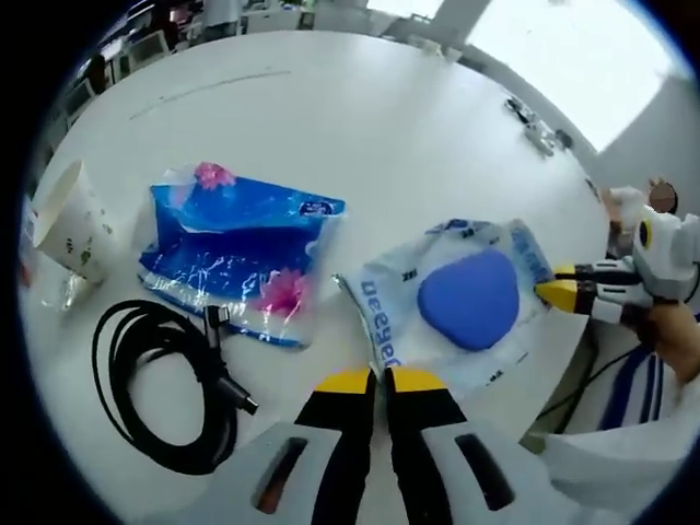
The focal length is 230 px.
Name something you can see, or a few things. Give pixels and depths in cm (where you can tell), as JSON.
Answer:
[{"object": "paper cup", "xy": [71, 224]}, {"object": "blue tissue pack", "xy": [241, 252], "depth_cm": 12.2}, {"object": "clear plastic packet", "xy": [465, 301]}, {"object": "coiled black cable", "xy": [159, 383]}, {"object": "white table", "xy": [372, 120], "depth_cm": 24.2}]

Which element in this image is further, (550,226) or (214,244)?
(550,226)

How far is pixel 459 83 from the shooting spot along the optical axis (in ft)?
1.69

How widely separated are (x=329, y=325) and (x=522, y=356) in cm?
16.9

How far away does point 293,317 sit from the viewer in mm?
128

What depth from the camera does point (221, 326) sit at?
0.11 metres

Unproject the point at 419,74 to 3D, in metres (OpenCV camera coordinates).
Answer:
(0.117, -0.486, 0.418)

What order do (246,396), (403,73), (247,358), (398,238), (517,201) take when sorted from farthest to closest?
(403,73) → (517,201) → (398,238) → (247,358) → (246,396)

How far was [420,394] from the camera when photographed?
3.31 inches

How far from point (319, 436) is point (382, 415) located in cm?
7.6

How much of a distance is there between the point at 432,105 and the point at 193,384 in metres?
0.48

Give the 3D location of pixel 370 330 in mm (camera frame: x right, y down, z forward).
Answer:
(-1, 36, 133)

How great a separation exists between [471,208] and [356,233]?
0.14 meters

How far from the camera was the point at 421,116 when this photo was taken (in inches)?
11.34

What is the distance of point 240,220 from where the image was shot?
136 mm

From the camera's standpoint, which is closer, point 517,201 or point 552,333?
point 552,333

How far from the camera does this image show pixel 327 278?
0.15m

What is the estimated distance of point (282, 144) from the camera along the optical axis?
0.18m
